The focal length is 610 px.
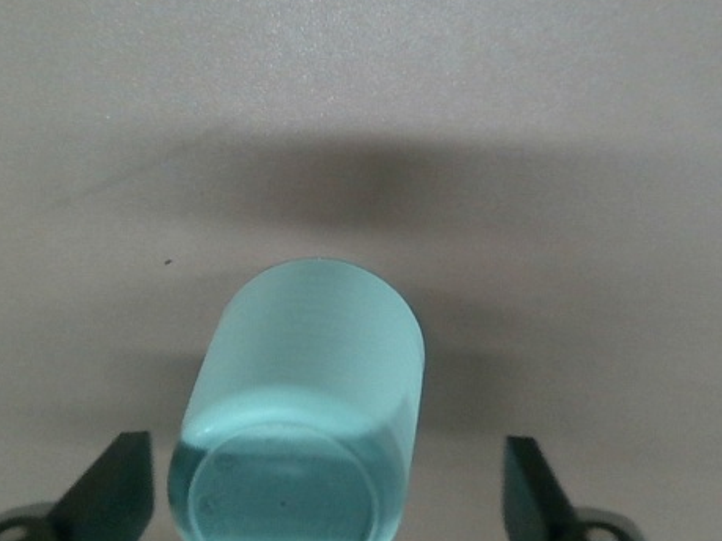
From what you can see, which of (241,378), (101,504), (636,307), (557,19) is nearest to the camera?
(101,504)

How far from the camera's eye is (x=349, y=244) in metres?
0.209

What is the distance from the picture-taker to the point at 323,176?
20.3 centimetres

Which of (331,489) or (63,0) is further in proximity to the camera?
(63,0)

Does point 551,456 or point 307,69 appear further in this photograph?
point 551,456

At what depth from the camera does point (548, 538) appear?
0.116 m

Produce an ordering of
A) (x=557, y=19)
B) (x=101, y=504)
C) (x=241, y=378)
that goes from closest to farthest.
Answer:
(x=101, y=504), (x=241, y=378), (x=557, y=19)

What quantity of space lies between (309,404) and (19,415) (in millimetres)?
149

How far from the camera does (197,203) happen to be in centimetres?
20.6

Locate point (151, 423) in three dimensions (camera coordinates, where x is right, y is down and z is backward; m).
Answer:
(-0.077, 0.056, -0.230)

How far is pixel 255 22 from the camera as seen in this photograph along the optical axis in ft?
0.621

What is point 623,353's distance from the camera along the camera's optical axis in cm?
21.7

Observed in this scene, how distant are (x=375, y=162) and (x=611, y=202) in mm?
81

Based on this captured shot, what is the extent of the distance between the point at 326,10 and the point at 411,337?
0.358 ft

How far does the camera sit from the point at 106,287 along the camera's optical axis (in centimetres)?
21.6

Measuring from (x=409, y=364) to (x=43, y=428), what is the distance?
0.143 meters

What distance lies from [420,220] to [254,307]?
62mm

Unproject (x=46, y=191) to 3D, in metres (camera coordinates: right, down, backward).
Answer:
(-0.107, -0.027, -0.207)

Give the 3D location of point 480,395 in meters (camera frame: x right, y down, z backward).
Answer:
(0.043, 0.045, -0.223)

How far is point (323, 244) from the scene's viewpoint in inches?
8.24

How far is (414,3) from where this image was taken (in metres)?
0.186

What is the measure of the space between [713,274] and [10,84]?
246 mm

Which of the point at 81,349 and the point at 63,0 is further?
the point at 81,349
